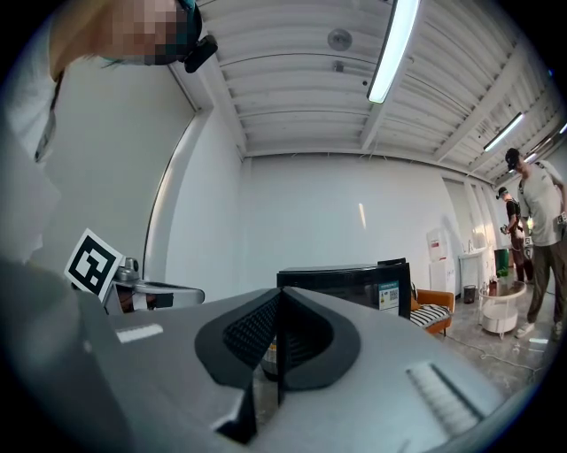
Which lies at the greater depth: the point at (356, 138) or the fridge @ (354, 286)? point at (356, 138)
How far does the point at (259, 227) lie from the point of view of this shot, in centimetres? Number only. 176.1
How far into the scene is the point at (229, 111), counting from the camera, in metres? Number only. 1.296
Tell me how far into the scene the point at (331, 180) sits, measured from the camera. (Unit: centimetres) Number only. 184.2
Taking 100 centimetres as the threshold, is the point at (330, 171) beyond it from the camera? yes
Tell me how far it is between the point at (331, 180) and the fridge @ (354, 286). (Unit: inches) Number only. 71.3
